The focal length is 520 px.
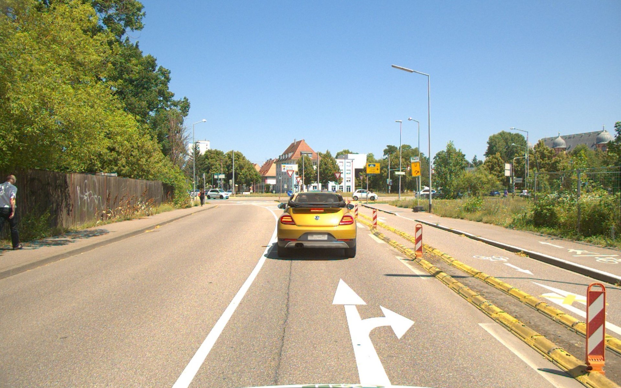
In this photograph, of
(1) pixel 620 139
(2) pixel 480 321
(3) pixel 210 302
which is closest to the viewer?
(2) pixel 480 321

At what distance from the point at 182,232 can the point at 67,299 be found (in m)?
12.0

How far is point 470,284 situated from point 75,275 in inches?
278

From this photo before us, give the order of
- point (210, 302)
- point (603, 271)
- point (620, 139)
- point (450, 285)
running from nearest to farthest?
point (210, 302)
point (450, 285)
point (603, 271)
point (620, 139)

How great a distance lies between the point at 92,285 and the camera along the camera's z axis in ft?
28.7

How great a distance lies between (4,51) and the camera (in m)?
9.25

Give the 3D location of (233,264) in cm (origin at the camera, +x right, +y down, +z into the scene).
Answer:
(-171, 146, 1083)

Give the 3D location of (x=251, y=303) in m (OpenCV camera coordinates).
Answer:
(-0.87, 1.45, 7.09)

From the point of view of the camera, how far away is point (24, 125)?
11.9 metres

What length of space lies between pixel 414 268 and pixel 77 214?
15009mm

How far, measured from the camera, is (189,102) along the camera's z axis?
185 ft

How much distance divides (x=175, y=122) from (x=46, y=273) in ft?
134

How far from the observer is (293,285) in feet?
27.4

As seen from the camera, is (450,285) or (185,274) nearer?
(450,285)

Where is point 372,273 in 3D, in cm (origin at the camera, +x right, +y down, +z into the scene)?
(106, 145, 966)

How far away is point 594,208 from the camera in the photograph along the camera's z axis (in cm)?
1489

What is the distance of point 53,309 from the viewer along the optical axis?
6907 mm

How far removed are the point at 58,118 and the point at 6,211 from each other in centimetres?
244

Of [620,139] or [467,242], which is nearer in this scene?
[467,242]

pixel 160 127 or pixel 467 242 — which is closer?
pixel 467 242

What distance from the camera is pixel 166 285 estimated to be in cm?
855

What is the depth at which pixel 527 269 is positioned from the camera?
10303 mm

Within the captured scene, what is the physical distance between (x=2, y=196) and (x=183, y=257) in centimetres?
447
